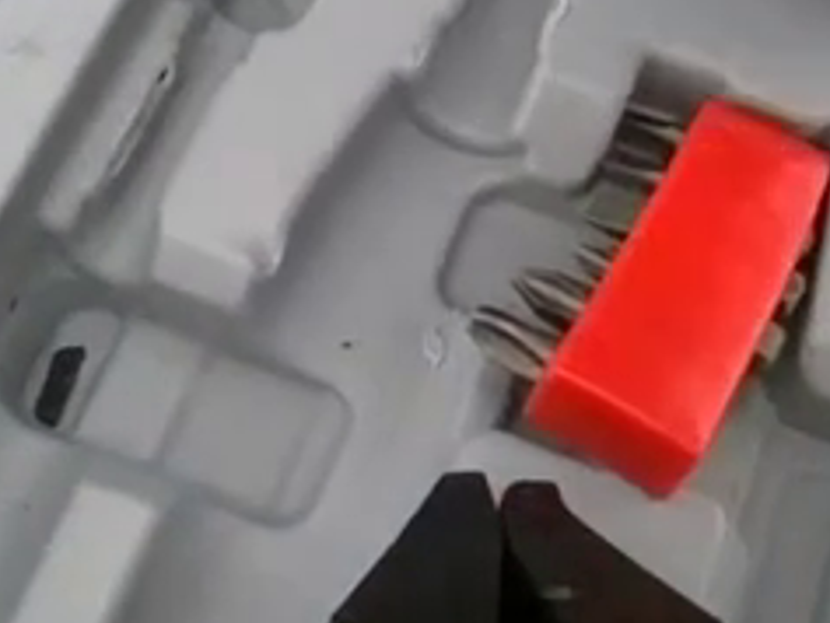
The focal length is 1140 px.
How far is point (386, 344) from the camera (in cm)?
12.3
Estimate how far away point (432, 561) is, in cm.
8.4
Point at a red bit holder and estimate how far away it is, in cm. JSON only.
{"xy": [656, 351], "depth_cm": 11.3}
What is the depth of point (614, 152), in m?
0.130
